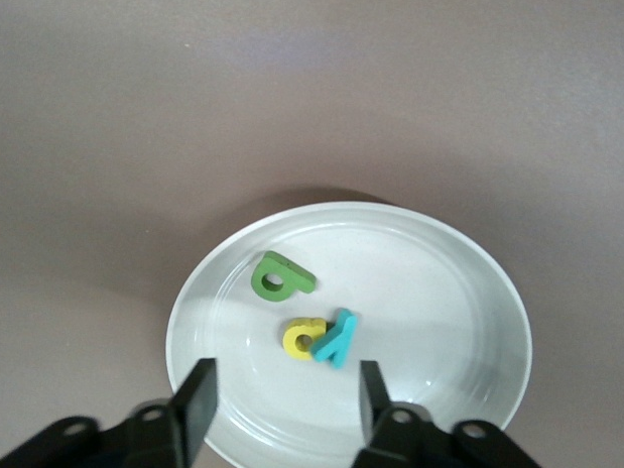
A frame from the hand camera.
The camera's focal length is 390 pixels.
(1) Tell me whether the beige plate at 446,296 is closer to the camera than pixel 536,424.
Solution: Yes.
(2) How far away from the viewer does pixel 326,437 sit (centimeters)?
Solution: Approximately 25.7cm.
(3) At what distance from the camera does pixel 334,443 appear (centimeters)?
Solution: Approximately 25.7cm.
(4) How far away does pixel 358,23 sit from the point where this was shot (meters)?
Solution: Approximately 0.176m.
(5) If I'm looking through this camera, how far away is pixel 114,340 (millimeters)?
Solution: Approximately 245mm.
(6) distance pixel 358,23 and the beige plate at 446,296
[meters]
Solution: Approximately 0.145m.
